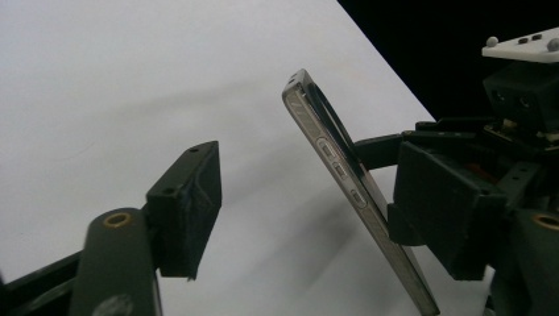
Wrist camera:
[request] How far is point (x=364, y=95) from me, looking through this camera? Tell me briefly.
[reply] The z-distance from the camera to point (x=364, y=95) is 0.40m.
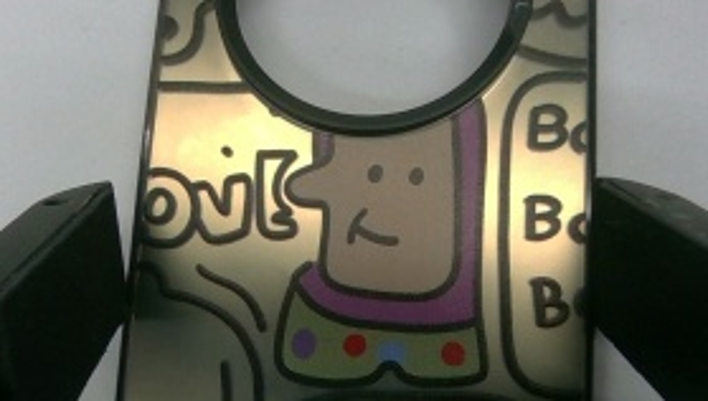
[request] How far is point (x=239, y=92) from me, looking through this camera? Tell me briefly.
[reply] The z-distance from the camera to point (x=239, y=92) is 0.09m.
